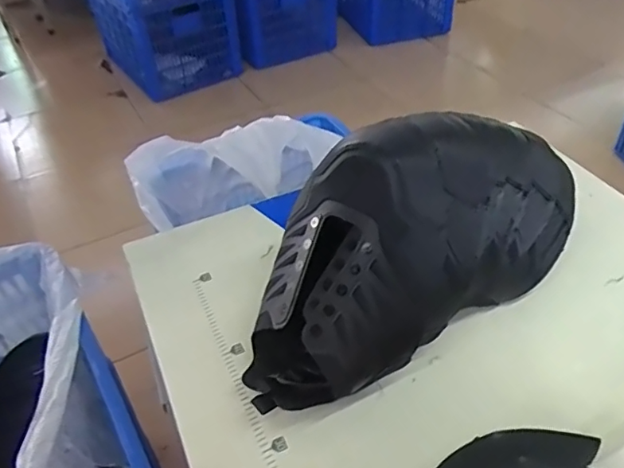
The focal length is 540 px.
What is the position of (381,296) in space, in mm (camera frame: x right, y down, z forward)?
(51, 46, 401)

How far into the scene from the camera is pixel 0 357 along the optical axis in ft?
2.90

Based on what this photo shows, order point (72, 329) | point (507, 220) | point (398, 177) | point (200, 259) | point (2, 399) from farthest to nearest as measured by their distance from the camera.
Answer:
point (2, 399) > point (72, 329) > point (200, 259) > point (507, 220) > point (398, 177)

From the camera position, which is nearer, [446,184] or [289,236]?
[446,184]

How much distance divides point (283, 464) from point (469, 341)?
19.3cm

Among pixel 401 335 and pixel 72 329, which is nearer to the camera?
pixel 401 335

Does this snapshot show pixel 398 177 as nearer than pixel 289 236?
Yes

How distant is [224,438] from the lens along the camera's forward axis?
43.6 cm

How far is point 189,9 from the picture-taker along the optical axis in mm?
2239

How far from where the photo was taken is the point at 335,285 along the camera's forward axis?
0.40 meters

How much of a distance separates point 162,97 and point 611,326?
2243mm

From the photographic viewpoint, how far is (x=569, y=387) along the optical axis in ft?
1.45

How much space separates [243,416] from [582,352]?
295 millimetres

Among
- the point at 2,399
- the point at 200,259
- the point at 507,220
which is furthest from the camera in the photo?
the point at 2,399

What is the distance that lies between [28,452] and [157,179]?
561 mm

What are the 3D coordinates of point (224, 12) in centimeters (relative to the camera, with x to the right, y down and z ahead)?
(-36.8, -93.8, 231.3)

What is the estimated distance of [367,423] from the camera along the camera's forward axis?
43.0 cm

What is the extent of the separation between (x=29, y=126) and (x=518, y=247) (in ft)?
7.63

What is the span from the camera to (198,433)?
45.3 cm

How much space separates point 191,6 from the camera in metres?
2.24

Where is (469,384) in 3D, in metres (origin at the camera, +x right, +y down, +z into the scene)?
(0.131, 0.125, 0.451)

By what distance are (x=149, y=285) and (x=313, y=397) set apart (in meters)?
0.25

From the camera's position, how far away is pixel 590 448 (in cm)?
39.6
